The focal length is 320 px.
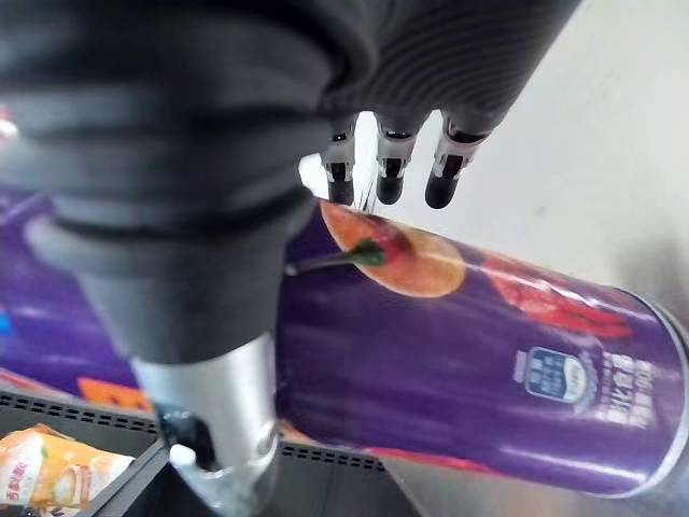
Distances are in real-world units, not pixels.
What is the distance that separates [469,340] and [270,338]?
0.052m

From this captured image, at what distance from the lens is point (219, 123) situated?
0.141ft

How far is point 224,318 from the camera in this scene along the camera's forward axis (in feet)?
0.198

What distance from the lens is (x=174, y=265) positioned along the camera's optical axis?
5.1 cm

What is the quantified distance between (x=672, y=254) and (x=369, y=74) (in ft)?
0.608

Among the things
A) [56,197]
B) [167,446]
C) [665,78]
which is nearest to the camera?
[56,197]

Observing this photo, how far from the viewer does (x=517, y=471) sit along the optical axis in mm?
89

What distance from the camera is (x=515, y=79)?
0.237ft

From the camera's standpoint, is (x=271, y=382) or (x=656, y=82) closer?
(x=271, y=382)

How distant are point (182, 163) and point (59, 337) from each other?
6.4 cm

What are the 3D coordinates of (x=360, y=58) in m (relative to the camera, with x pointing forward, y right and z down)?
(0.055, 0.004, -0.036)

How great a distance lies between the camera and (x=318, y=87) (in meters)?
0.053

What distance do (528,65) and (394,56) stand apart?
1.22 inches

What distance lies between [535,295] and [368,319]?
4.9 centimetres

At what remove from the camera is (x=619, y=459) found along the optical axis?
0.287ft

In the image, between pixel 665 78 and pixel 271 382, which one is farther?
pixel 665 78

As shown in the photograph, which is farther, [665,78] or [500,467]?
[665,78]

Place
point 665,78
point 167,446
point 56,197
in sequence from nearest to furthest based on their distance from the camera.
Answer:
1. point 56,197
2. point 167,446
3. point 665,78

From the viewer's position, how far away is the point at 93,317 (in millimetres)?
79

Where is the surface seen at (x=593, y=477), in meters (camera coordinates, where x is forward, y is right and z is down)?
(0.089, 0.071, 0.057)

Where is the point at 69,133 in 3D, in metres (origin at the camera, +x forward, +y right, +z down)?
(0.043, -0.035, -0.018)

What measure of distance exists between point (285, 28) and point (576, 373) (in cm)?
10.3

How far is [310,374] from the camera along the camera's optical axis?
84mm
